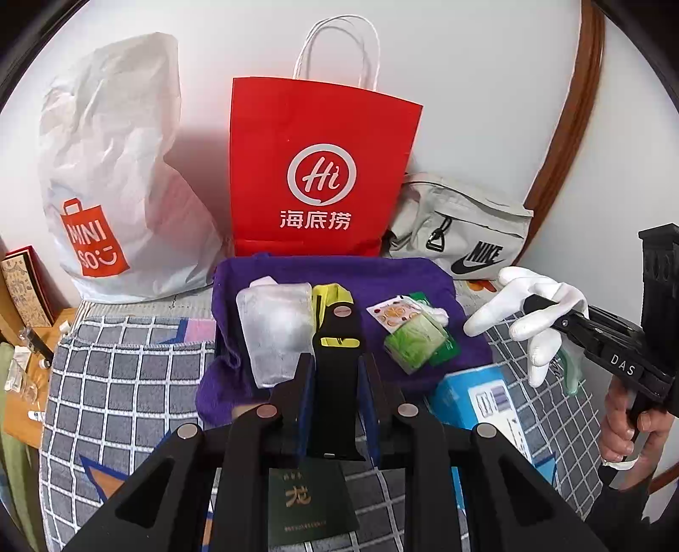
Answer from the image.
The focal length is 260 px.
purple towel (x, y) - x=382, y=276
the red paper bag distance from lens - 11.4 in
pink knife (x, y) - no pink knife in this image
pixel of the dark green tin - dark green tin not found
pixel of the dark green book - x=310, y=505
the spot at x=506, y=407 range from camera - 8.9 in
